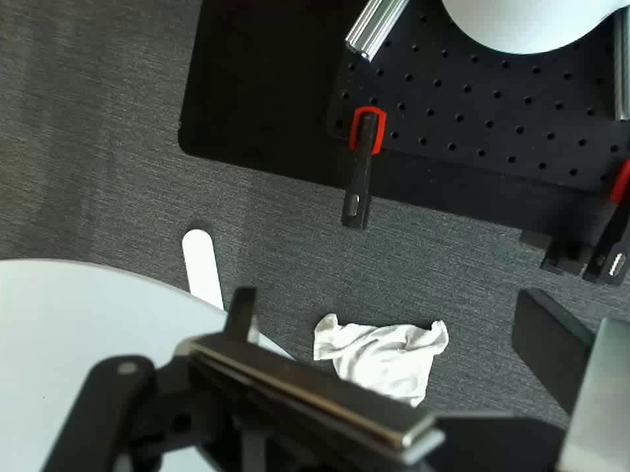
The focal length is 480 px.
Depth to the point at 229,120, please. 49.0 centimetres
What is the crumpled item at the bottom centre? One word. Cloth
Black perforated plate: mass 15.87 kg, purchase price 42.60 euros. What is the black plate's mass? The black plate's mass is 15.87 kg.
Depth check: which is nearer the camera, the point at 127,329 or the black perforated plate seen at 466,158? the black perforated plate seen at 466,158
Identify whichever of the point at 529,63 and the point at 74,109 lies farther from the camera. the point at 74,109
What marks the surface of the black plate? Rows of small round holes
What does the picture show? A robot gripper's view looks down on a dark grey floor with a white cloth, a black perforated plate held by red and black clamps, and a rounded white surface at the lower left.
